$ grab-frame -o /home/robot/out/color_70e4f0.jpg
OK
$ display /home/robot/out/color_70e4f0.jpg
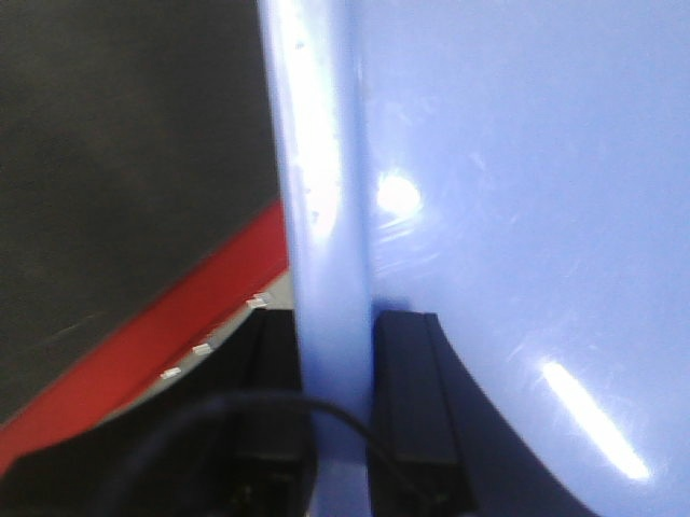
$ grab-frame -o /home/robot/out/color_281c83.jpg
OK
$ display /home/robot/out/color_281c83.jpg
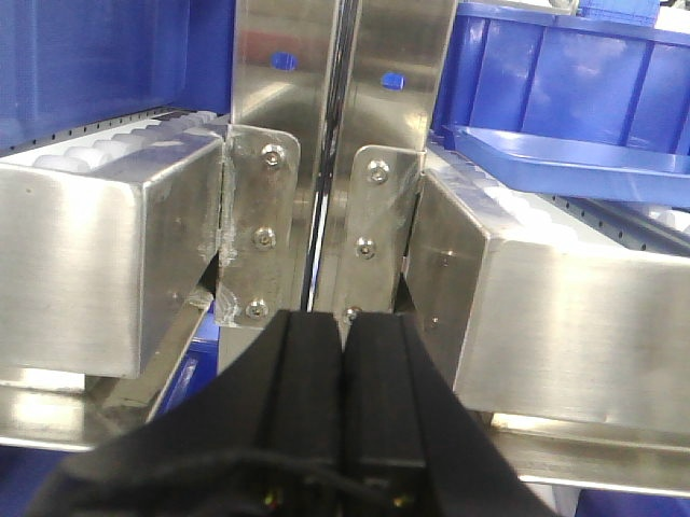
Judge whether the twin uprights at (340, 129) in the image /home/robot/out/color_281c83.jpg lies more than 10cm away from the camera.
Yes
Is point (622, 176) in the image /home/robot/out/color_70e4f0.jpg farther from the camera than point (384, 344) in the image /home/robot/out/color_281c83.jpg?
Yes
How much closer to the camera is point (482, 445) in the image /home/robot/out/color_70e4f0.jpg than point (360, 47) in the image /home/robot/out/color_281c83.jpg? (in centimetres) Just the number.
19.6
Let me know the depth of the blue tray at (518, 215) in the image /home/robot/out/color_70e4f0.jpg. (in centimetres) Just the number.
13.1
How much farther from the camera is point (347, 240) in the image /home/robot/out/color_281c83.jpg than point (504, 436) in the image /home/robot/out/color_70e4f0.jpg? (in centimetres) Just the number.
22.0
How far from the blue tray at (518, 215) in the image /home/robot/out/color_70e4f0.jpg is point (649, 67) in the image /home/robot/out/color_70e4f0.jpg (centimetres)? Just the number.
4.4
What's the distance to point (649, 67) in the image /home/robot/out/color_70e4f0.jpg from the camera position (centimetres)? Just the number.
12.5
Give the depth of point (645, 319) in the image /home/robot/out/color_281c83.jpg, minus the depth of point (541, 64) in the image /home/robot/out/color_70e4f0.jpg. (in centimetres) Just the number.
7.4
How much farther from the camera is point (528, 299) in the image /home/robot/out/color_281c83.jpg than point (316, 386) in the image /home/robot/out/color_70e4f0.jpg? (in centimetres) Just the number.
9.7
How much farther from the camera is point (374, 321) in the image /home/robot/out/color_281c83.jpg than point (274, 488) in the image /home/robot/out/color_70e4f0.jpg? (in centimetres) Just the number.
2.9
